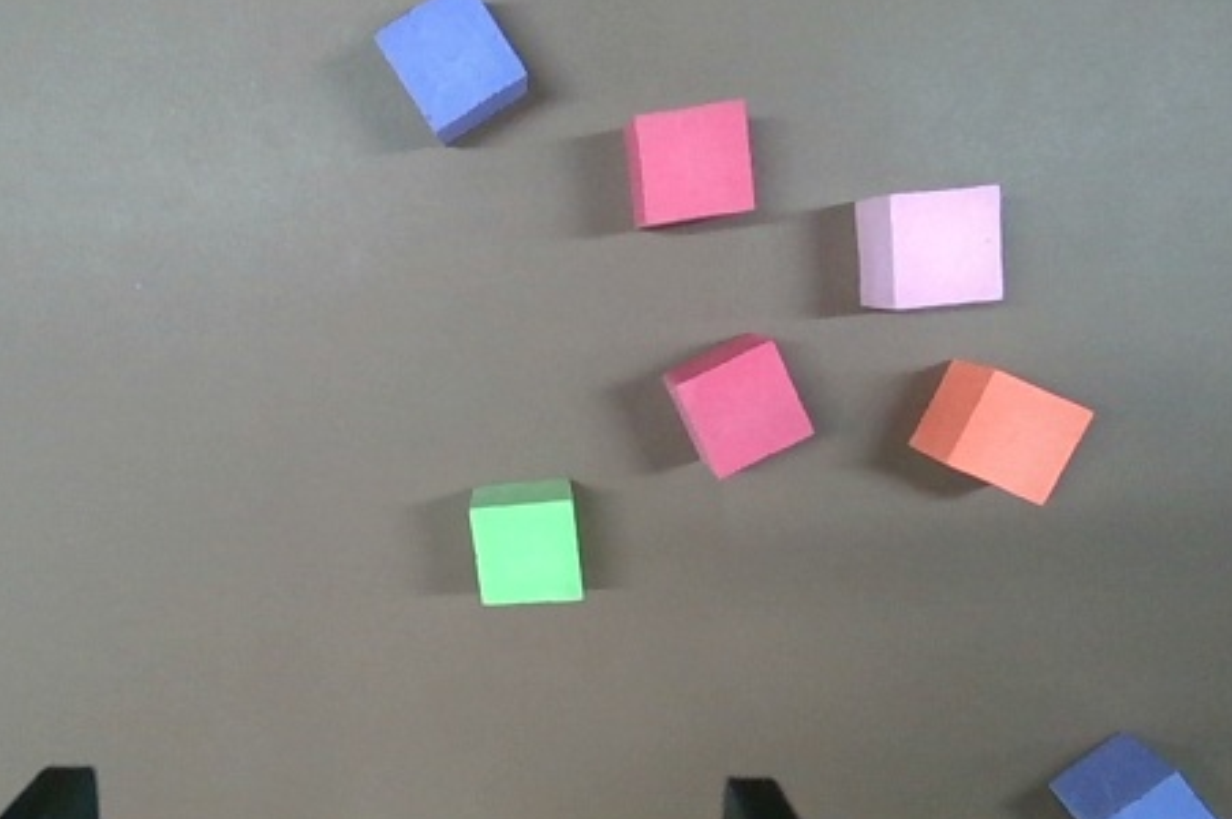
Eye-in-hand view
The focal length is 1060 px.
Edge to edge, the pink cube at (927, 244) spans 0.076 m.
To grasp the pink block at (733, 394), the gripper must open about 0.062 m.
